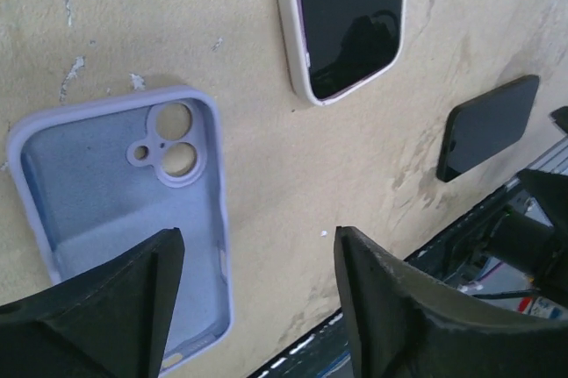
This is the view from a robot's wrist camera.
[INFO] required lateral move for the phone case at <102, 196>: left
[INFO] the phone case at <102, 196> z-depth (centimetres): 15
